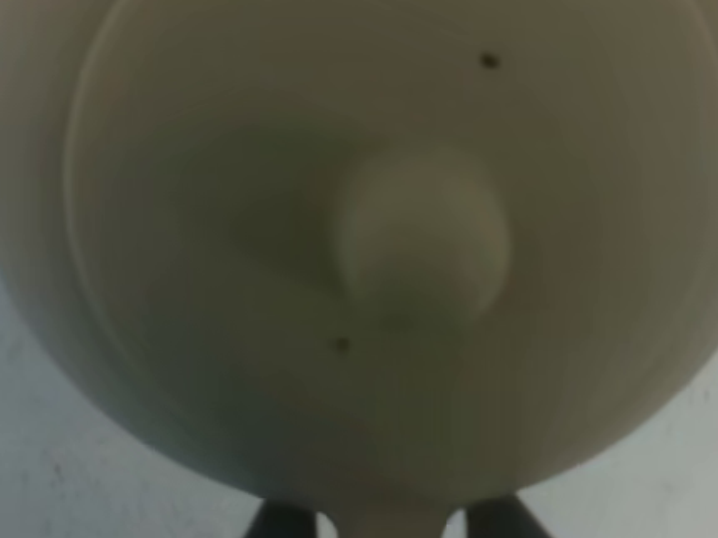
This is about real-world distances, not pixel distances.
The estimated distance from pixel 682,532 to pixel 322,52 is 12.8 cm.
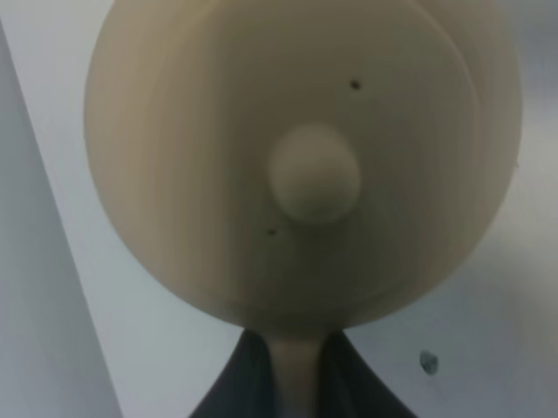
The estimated distance from pixel 391,369 to pixel 557,70 is 12.5 cm.
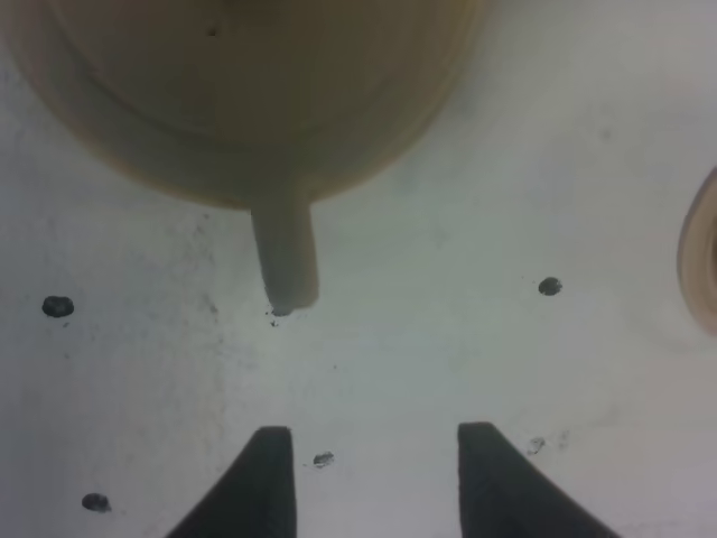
The estimated distance from pixel 411,490 to pixel 397,369 is 4.3 cm.
